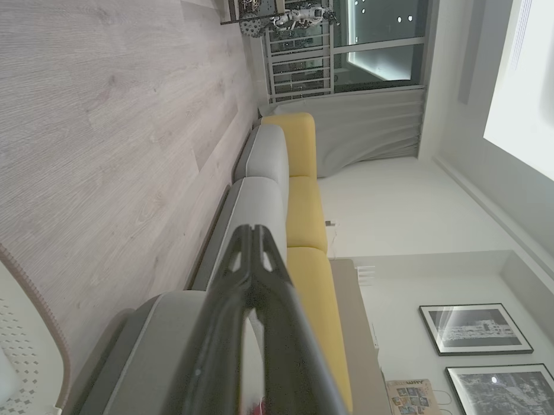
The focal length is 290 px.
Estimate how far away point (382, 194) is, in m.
3.388
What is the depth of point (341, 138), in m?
3.888
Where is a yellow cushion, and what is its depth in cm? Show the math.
Position in the image: (297, 122)
Opposite edges: (288, 114), (290, 176)
Span in the image = √((290 - 288)² + (176 - 114)²) = 62 px
Real span ≈ 67.3 cm
Depth = focal length · real span / span in the image = 290 · 67.3 / 62 = 314.8 cm
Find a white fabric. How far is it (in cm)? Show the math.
Position in the image: (368, 122)
Opposite edges: (347, 93), (356, 162)
Span in the image = √((356 - 347)² + (162 - 93)²) = 70 px
Real span ≈ 91.7 cm
Depth = focal length · real span / span in the image = 290 · 91.7 / 70 = 379.9 cm
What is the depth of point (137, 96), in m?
0.937
